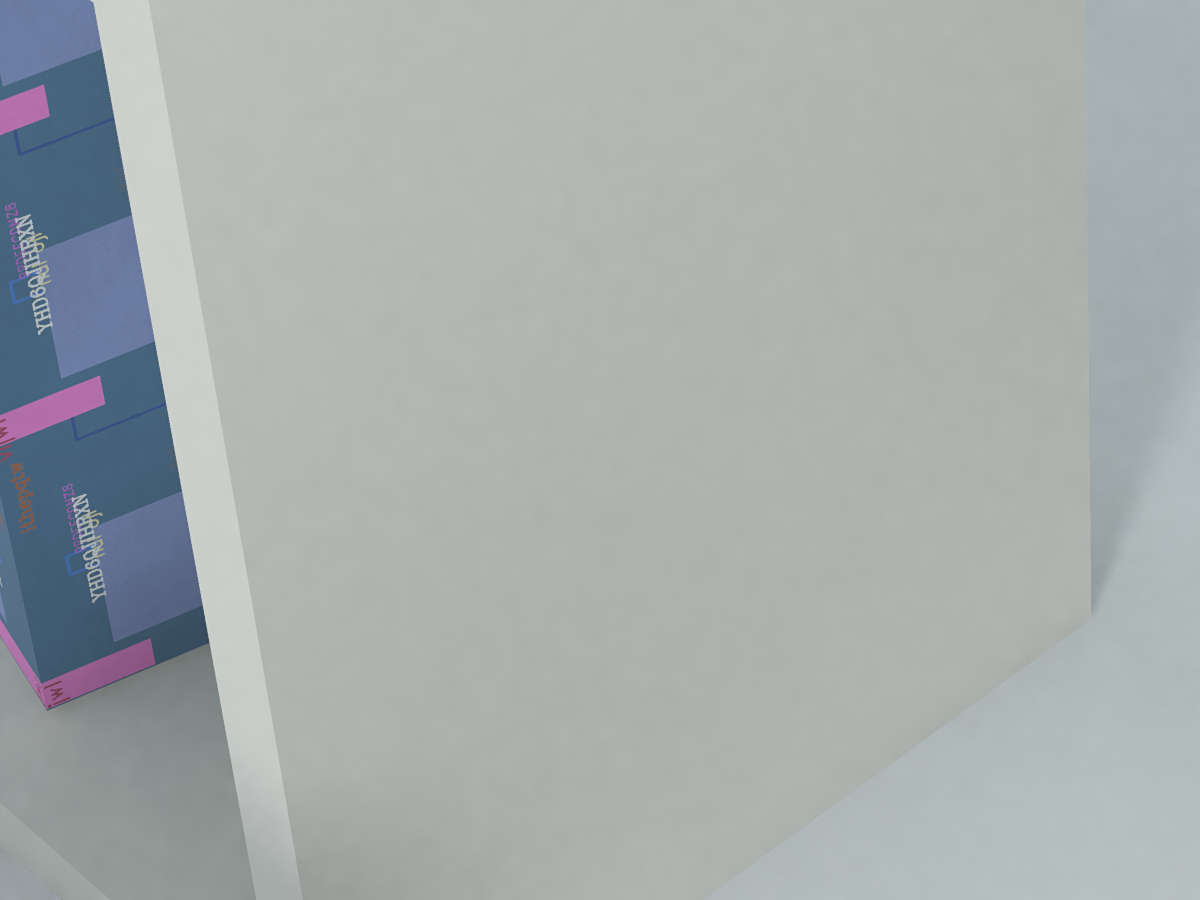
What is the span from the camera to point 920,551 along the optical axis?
1.00 m

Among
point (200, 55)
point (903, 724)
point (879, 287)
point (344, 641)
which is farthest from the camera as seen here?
point (903, 724)

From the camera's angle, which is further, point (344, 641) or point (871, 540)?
point (871, 540)

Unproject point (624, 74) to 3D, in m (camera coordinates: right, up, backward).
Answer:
(0.004, 0.064, -0.862)

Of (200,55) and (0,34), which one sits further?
(0,34)

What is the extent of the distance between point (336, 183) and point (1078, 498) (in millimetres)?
253

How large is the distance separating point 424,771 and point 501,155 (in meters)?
0.13

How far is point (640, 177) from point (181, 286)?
98 millimetres

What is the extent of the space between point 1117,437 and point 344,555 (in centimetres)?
27.0

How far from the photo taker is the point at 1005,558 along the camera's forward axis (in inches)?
40.25

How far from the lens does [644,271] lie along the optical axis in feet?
2.93

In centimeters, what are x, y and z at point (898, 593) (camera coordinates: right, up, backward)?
(5.9, -2.8, -100.2)

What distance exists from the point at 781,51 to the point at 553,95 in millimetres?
55

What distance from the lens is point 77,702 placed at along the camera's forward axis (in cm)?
103.9

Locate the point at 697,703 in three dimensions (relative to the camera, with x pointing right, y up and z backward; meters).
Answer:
(0.019, -0.049, -0.973)

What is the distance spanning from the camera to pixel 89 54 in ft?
3.08

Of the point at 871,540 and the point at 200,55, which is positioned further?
the point at 871,540

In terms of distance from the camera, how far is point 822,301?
3.067ft

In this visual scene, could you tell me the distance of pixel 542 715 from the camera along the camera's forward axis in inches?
37.00

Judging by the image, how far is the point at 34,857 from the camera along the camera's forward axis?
102.1cm

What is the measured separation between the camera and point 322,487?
2.829 feet

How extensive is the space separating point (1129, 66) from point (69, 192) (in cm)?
32.3

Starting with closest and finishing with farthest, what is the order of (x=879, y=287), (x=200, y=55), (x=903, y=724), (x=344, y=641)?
(x=200, y=55) → (x=344, y=641) → (x=879, y=287) → (x=903, y=724)
